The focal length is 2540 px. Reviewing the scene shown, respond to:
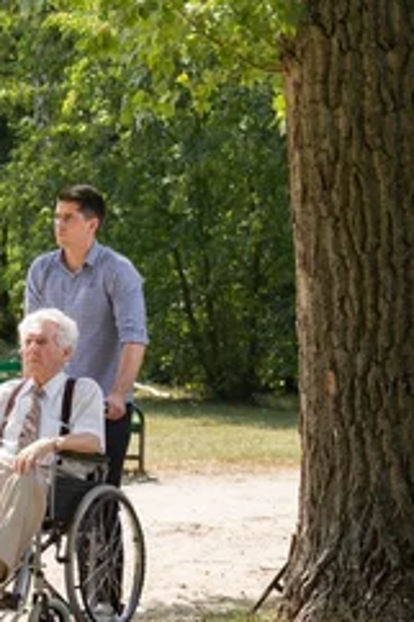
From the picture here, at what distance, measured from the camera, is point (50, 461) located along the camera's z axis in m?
11.2

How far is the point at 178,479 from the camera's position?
21.3 meters

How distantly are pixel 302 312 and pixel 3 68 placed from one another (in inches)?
1078

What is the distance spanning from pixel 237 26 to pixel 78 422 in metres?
2.00

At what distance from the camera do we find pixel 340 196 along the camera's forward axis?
10082 mm

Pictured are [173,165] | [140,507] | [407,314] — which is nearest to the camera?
[407,314]

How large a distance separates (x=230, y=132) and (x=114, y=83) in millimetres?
1632

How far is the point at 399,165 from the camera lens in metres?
9.95

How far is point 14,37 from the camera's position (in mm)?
36785

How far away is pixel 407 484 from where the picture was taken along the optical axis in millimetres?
9955

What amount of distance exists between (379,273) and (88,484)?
214 cm

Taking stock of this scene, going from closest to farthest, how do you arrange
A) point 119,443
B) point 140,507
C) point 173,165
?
point 119,443 → point 140,507 → point 173,165

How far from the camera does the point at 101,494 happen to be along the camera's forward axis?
11459 mm

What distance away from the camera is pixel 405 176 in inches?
392

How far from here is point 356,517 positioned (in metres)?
10.1

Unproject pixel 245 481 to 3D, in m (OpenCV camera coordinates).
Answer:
(0.32, 1.42, 21.21)

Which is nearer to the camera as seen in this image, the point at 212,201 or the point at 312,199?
the point at 312,199

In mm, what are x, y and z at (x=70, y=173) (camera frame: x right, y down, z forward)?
(-1724, -1740, 32087)

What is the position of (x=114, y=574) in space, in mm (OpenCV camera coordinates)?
(-424, 1206, 11693)

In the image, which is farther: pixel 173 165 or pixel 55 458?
pixel 173 165

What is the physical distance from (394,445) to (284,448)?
14.6 metres

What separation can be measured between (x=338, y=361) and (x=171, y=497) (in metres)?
9.52

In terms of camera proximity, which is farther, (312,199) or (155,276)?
(155,276)
